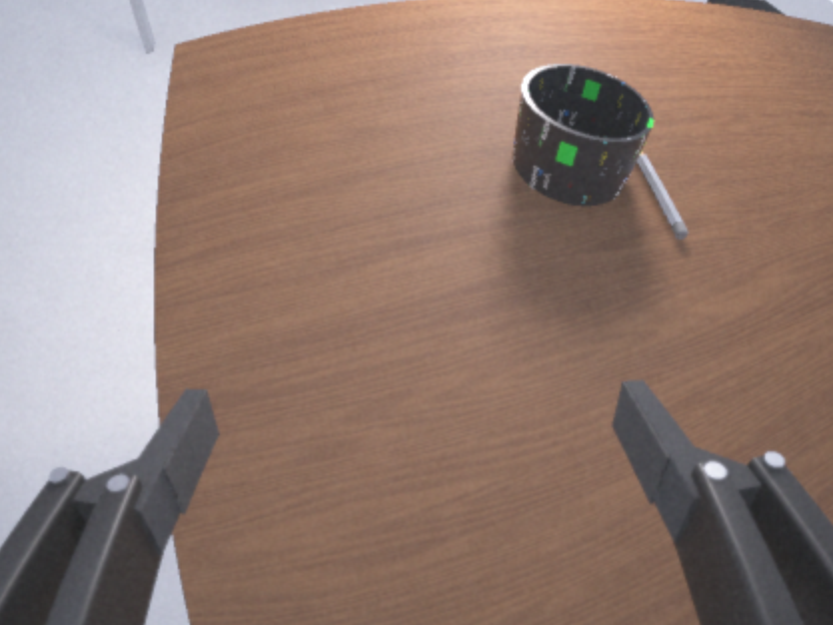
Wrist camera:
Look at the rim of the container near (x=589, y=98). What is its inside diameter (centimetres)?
about 9.1 cm
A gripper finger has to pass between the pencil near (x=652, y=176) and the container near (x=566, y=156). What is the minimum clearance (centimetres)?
about 1.3 cm
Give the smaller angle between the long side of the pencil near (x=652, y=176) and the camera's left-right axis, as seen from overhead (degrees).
about 83°
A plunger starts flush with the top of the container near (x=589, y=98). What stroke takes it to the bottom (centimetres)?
about 6.1 cm
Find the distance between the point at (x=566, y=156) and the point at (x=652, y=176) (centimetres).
about 9.7 cm
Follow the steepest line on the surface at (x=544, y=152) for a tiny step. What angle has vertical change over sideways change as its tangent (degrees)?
about 88°
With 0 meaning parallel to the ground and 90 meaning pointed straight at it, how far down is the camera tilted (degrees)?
about 58°
